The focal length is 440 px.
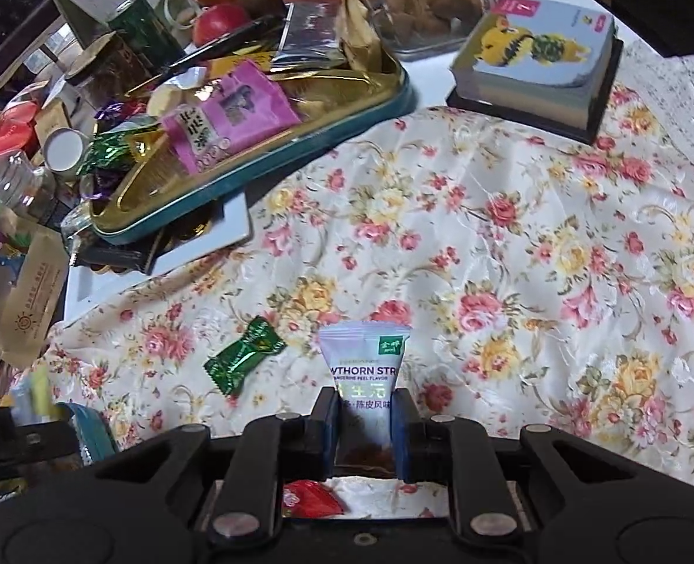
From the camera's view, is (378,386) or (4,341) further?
(4,341)

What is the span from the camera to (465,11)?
340 millimetres

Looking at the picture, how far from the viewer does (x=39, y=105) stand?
555 mm

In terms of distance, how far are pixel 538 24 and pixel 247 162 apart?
0.889ft

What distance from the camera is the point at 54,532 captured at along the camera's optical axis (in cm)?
4.6

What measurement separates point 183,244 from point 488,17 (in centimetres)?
33.0

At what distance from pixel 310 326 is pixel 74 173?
0.37 metres

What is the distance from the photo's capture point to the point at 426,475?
0.09m

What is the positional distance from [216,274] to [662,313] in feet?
1.05

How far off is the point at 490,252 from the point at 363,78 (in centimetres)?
17.4

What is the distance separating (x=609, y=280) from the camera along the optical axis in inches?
9.13

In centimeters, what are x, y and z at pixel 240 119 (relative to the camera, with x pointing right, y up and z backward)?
(-8.6, 13.0, -32.9)

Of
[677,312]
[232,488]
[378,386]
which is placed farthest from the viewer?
[677,312]

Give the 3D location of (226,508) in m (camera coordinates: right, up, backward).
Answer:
(-0.019, -0.035, -0.060)

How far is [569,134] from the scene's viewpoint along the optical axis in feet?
0.94

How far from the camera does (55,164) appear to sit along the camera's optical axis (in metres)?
0.41

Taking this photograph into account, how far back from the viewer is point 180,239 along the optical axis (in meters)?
0.36

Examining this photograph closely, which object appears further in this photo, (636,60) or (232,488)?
(636,60)

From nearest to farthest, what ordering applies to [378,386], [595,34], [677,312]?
1. [378,386]
2. [677,312]
3. [595,34]

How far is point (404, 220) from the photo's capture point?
0.30m

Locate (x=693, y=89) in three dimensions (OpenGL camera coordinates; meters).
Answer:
(0.287, 0.165, -0.256)

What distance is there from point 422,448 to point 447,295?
0.623ft

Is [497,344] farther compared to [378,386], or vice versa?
[497,344]
